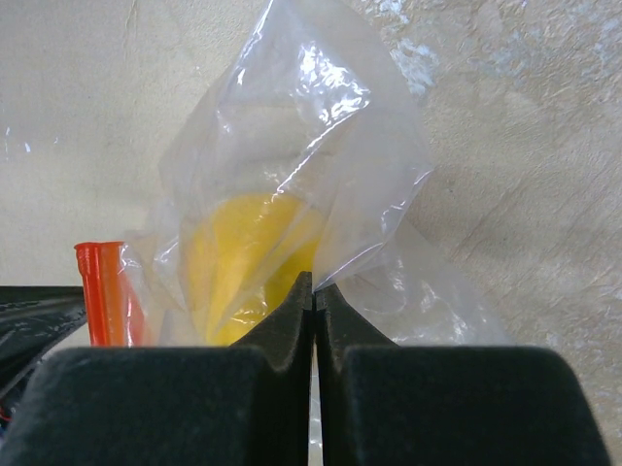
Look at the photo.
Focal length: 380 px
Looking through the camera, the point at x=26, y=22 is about 0.235 meters away.
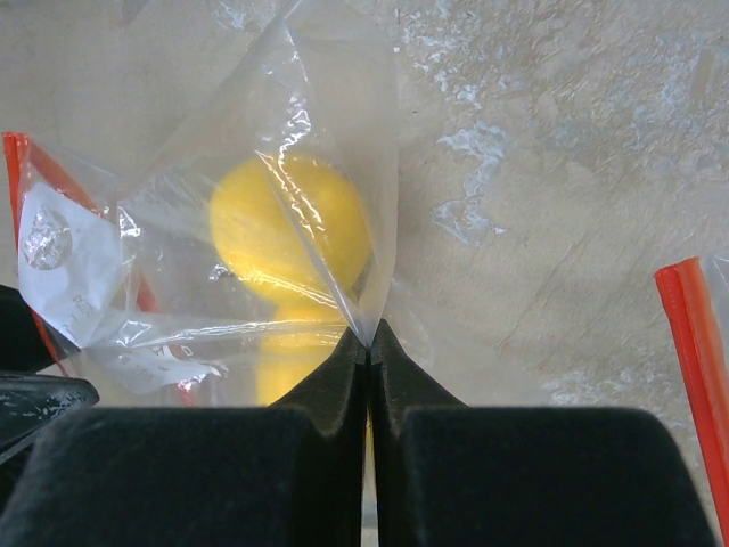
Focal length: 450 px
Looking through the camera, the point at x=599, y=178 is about 0.198 meters away.
